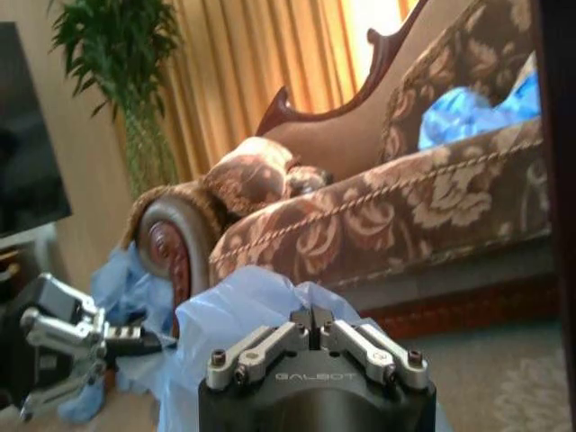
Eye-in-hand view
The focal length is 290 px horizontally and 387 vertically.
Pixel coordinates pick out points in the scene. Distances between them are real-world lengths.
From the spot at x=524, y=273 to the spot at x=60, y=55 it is 2965 mm.
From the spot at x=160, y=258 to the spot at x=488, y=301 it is 1065 mm.
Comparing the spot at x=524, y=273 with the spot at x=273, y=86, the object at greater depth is the spot at x=273, y=86.
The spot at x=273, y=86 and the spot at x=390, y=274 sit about 1952 mm from each other.
